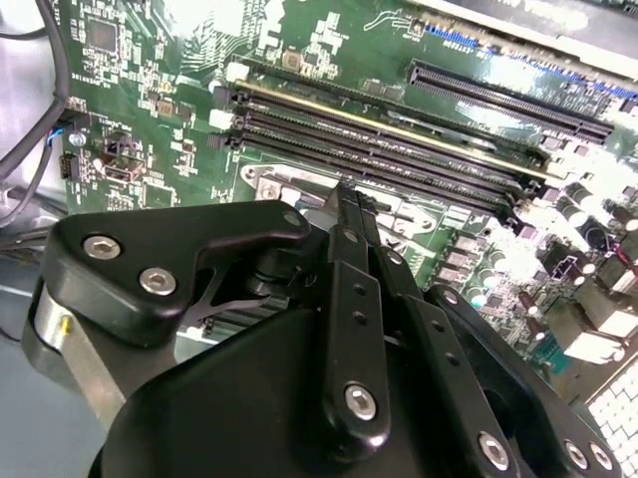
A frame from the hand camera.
Is the spot at pixel (473, 70) farther from the camera than the spot at pixel (50, 372)? Return JSON.

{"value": true}

Guess how far the spot at pixel (279, 259) is from the lens. (in centimeters) Return JSON.

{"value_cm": 10.7}

Give the depth of the spot at pixel (150, 330) relative to the camera. (in centimeters) Return JSON.

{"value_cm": 6.9}

What's the distance from my viewpoint to the spot at pixel (352, 175) (centimeters)? Return JSON.

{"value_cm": 19.2}

the depth at the spot at pixel (36, 184) (centimeters)? Return JSON.

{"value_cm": 16.8}

Depth reading at the spot at pixel (622, 292) (centimeters)? Return JSON.

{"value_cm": 20.0}

